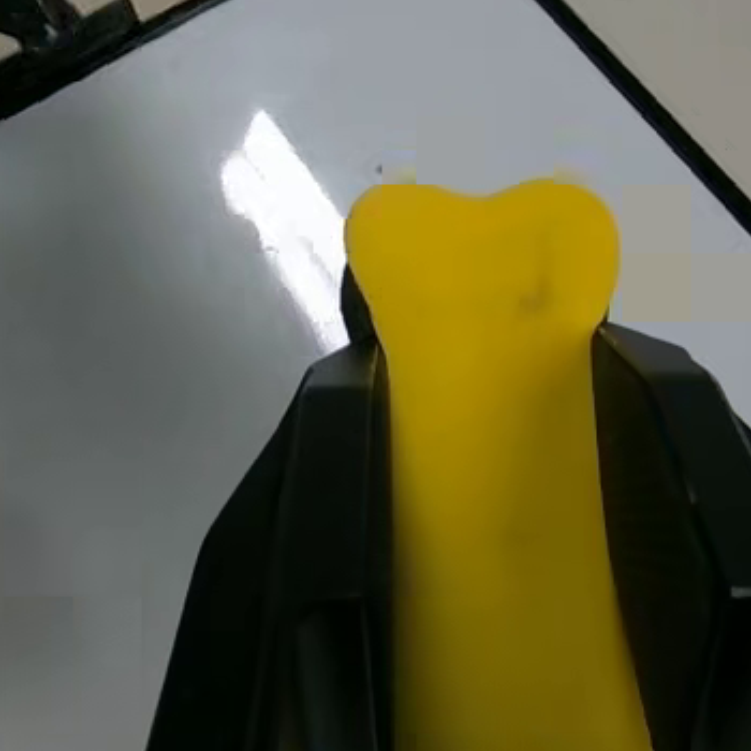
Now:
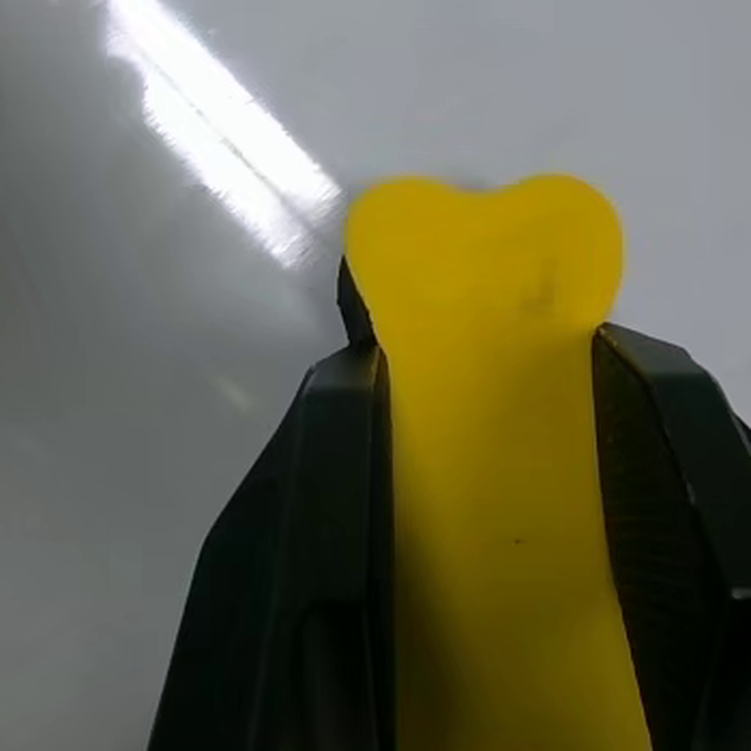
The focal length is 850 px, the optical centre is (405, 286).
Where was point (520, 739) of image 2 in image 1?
moved
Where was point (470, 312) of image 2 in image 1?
moved
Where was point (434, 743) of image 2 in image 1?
moved
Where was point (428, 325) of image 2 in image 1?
moved
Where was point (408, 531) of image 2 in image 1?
moved
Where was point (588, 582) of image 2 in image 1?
moved
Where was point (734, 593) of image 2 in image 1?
on the gripper
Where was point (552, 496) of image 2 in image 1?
moved
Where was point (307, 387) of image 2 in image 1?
on the gripper
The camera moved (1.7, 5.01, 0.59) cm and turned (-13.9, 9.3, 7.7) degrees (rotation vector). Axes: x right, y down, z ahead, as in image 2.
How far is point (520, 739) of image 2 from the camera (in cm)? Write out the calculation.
In image 1: it moved, so can't triangulate
Estimated depth ~ 8.4 cm
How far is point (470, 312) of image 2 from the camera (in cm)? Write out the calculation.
In image 1: it moved, so can't triangulate
Estimated depth ~ 9.6 cm
